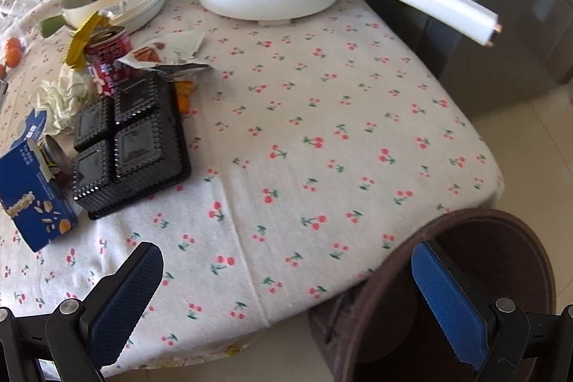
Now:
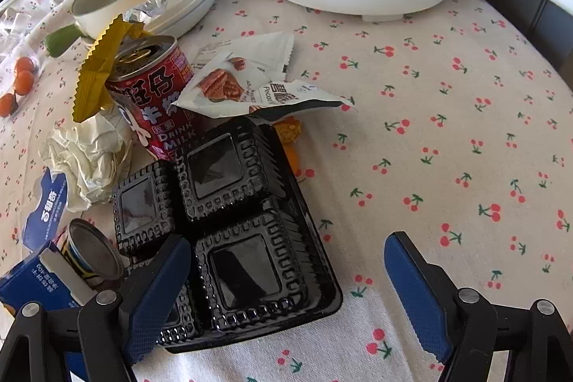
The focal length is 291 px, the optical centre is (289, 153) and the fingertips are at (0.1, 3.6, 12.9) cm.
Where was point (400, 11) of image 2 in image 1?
[285, 17]
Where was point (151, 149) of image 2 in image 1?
[103, 94]
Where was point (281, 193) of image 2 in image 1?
[169, 113]
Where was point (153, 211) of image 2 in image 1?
[97, 121]
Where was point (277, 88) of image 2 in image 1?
[182, 61]
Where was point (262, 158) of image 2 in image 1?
[159, 91]
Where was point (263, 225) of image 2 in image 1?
[150, 119]
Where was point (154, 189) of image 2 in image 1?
[101, 110]
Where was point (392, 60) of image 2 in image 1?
[268, 49]
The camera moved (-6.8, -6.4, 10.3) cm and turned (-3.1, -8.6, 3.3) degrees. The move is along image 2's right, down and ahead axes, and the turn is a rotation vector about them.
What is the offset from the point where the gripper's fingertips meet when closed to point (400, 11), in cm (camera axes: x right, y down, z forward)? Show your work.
Same point in image 1: (285, 17)
Lens distortion: too large to triangulate
Estimated depth ~ 22.5 cm
Right of the camera ~ 10.0 cm
Down from the camera ~ -12.8 cm
From the fingertips = (right, down, depth) - fingertips = (10.0, -12.8, 22.5) - (0.1, 3.6, 12.9) = (9.9, -16.4, 9.6) cm
Is that point where the fingertips would close? no
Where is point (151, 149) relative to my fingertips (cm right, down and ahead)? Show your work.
Same point in image 1: (103, 94)
Lens distortion: too large to triangulate
Estimated depth ~ 17.6 cm
Right of the camera ~ -9.0 cm
Down from the camera ~ -0.2 cm
From the fingertips = (right, down, depth) - fingertips = (-9.0, -0.2, 17.6) - (0.1, 3.6, 12.9) = (-9.1, -3.8, 4.7) cm
Is that point where the fingertips would close? no
